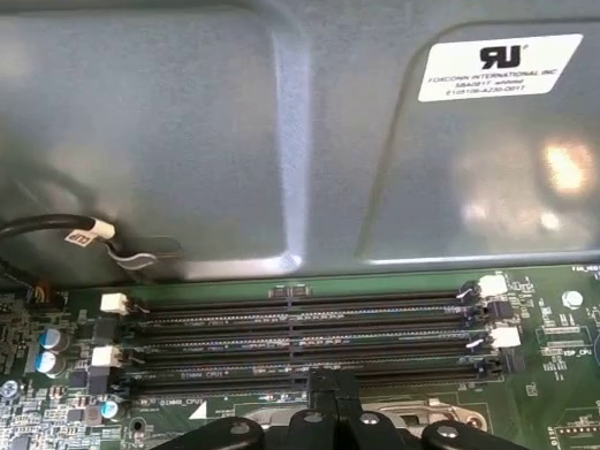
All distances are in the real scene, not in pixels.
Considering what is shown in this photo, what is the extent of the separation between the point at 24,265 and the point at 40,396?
52mm

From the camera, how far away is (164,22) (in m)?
0.086

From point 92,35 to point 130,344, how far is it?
0.120 m

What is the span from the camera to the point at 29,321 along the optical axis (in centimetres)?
18.4

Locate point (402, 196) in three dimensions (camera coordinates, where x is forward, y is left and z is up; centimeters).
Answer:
(14.2, -3.2, 0.9)

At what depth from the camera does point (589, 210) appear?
15.8 cm

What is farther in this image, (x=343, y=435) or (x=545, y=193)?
(x=545, y=193)

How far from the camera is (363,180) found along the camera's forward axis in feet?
0.434

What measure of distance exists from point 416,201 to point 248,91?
6.8 centimetres

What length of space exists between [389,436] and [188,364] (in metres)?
0.097

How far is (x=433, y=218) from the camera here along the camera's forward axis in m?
0.156

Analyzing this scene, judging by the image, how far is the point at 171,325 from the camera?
18.3 centimetres

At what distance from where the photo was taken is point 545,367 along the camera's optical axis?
0.176 metres

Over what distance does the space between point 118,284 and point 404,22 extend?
0.520 feet

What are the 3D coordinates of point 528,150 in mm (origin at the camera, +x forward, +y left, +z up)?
(125, -62, 20)

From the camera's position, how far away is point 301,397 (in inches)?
6.70

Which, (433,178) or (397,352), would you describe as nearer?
(433,178)

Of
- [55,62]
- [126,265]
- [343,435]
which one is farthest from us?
[126,265]

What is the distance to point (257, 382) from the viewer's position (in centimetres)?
17.3

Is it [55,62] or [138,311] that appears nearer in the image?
[55,62]

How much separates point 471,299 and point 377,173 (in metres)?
0.080

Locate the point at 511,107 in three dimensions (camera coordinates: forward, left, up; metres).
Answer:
(0.109, -0.050, 0.028)

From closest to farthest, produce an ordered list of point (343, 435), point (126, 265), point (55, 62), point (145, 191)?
1. point (55, 62)
2. point (343, 435)
3. point (145, 191)
4. point (126, 265)
